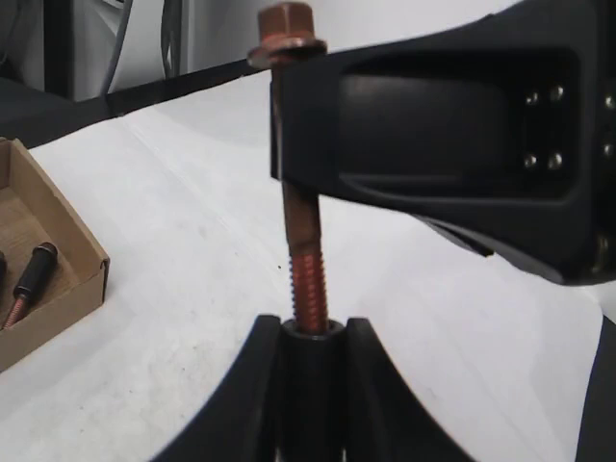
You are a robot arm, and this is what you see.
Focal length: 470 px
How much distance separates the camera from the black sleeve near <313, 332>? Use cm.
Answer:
Roughly 10 cm
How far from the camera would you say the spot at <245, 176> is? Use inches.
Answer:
Roughly 19 in
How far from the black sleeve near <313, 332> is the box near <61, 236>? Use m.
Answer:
Roughly 0.32 m
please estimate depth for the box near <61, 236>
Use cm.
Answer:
Roughly 36 cm
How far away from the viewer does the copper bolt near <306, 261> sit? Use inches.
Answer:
Roughly 4 in
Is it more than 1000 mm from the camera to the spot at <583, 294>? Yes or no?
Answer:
No
